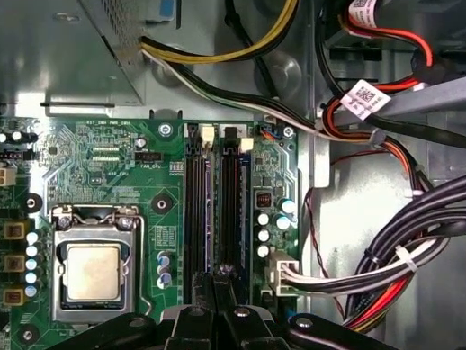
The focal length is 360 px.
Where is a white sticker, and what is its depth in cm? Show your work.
Pixel: (364, 100)
Opposite edges: (352, 88), (377, 111)
Apparent size = √((377 - 352)² + (111 - 88)²) = 34 px
Real size ≈ 1.3 cm
Depth = focal length · real size / apparent size = 360 · 1.3 / 34 = 13.8 cm
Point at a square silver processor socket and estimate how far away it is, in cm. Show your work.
Pixel: (93, 275)
Opposite edges: (92, 244), (92, 301)
Apparent size = 301 - 244 = 57 px
Real size ≈ 3.3 cm
Depth = focal length · real size / apparent size = 360 · 3.3 / 57 = 20.8 cm
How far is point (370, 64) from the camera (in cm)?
22.2
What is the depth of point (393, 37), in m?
0.148
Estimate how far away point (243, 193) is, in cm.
19.8
